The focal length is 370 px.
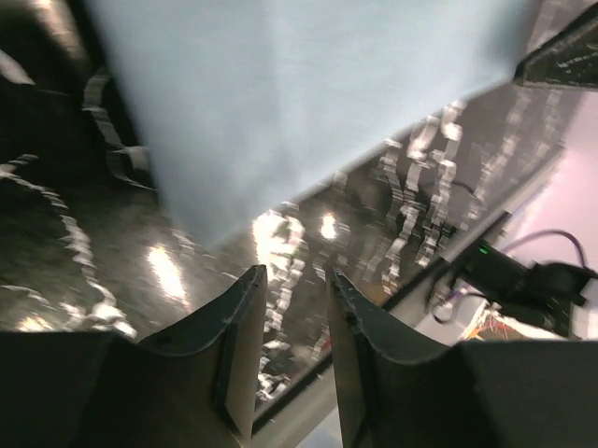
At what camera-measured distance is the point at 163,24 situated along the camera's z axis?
3.95 inches

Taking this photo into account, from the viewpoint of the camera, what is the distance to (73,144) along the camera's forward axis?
0.11 m

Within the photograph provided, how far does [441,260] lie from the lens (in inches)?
17.75

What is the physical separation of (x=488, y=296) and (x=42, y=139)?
1.732ft

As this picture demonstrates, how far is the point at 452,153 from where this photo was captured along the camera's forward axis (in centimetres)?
30.8

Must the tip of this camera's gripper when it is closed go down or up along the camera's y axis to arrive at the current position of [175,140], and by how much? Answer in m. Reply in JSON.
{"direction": "up", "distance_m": 0.048}

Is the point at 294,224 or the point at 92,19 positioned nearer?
the point at 92,19

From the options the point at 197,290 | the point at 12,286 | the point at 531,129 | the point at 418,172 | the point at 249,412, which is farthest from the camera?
the point at 531,129

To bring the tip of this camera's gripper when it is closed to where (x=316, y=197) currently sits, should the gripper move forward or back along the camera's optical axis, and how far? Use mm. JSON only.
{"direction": "forward", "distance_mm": 59}

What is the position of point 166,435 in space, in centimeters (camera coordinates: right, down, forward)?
(-1.7, 2.6, 4.6)

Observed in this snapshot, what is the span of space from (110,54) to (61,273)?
77 mm

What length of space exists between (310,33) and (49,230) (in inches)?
4.34

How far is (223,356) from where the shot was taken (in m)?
0.07

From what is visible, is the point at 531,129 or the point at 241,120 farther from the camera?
the point at 531,129

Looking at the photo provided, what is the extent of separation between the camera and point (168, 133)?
0.393ft

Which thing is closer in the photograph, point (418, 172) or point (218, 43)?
point (218, 43)

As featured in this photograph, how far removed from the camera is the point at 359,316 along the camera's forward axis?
0.09m

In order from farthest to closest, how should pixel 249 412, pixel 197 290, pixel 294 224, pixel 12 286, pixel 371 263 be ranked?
pixel 371 263 > pixel 294 224 > pixel 197 290 > pixel 12 286 > pixel 249 412

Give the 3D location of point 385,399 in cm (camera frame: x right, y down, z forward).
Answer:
(1.3, 2.6, 5.4)

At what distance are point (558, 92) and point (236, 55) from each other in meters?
0.47

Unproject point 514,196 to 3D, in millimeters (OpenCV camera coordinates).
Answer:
(324, -47, 548)

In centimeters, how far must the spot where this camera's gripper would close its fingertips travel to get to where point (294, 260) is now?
7.8

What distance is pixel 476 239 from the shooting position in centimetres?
50.5

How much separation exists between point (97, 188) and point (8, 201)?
2.4 centimetres

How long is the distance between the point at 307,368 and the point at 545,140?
0.45 m

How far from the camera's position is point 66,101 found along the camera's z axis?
10.3cm

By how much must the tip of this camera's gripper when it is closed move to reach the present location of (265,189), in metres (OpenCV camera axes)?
(-0.012, -0.035, 0.003)
